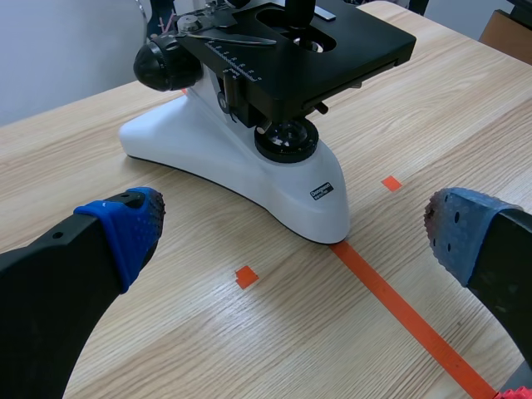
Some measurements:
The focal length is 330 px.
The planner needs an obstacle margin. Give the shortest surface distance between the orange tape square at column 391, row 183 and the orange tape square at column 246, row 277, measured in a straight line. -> about 0.197 m
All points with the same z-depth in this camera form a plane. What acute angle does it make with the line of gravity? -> about 51°
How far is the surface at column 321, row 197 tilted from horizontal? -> about 22°
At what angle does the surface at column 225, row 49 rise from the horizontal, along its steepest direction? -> about 5°
